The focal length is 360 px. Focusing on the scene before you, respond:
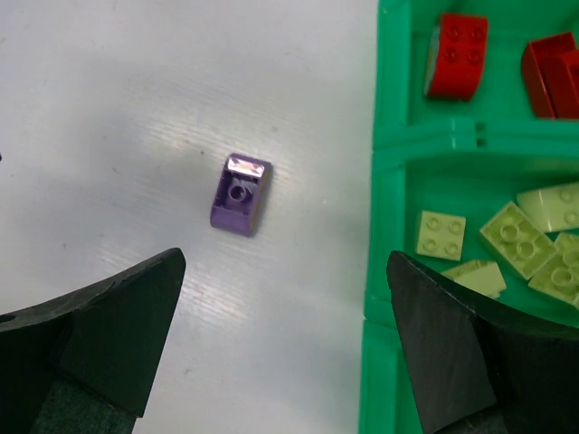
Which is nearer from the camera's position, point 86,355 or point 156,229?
point 86,355

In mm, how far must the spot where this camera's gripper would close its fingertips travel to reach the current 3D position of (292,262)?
136

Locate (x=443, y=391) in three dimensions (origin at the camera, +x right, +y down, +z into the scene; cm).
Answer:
(3.8, 4.6, 9.2)

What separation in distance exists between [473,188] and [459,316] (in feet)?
0.731

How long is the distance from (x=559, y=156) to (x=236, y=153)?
22.1 cm

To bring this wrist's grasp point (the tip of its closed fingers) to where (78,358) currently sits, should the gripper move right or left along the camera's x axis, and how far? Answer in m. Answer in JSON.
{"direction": "left", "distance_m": 0.044}

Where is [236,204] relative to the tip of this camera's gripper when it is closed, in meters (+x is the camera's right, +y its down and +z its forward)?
(-0.041, -0.027, 0.126)

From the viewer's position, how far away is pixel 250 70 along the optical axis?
0.975 ft

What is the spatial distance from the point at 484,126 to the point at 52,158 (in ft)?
1.095

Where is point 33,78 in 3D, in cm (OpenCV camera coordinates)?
(-23.0, -12.0, 30.7)

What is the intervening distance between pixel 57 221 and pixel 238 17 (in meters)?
0.232

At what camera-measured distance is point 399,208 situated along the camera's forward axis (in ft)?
0.779

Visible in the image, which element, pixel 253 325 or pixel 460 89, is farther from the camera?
pixel 253 325

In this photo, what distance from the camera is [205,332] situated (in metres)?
0.284

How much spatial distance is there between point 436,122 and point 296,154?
11.3cm

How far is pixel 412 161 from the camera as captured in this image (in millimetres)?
235

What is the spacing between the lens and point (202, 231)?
29.0 centimetres

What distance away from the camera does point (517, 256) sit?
251 mm

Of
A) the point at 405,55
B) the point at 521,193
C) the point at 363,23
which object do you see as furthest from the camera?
the point at 363,23

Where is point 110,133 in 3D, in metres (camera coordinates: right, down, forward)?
(-0.158, -0.070, 0.300)

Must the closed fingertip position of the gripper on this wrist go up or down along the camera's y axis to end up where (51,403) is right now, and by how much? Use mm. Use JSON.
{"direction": "down", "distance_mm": 20}

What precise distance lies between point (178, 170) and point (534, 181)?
0.278 metres

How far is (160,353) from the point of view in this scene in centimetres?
12.7

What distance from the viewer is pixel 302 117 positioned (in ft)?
0.958

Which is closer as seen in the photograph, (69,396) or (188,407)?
(69,396)

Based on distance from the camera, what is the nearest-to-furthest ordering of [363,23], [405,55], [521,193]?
[405,55], [521,193], [363,23]

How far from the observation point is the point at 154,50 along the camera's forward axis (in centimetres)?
30.3
